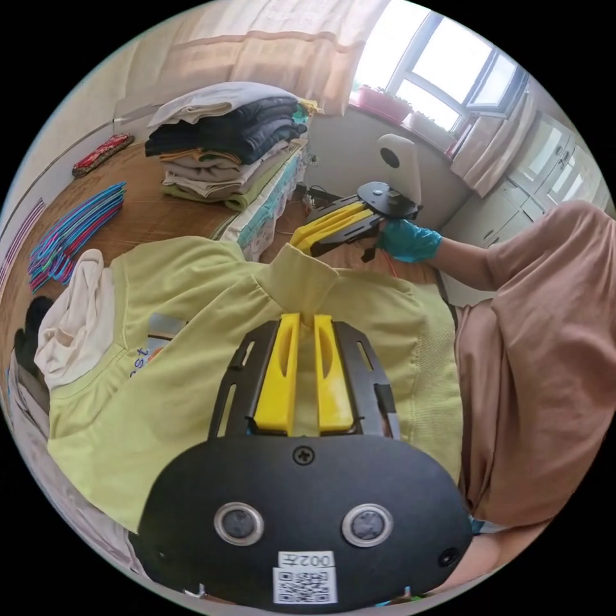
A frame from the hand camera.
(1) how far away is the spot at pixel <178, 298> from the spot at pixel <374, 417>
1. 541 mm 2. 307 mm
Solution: 2.
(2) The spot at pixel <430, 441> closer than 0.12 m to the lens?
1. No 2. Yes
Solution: 1.
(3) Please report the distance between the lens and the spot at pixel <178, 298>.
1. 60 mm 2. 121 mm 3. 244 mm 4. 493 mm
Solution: 3.
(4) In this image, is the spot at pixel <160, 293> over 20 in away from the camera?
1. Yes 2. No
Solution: 2.
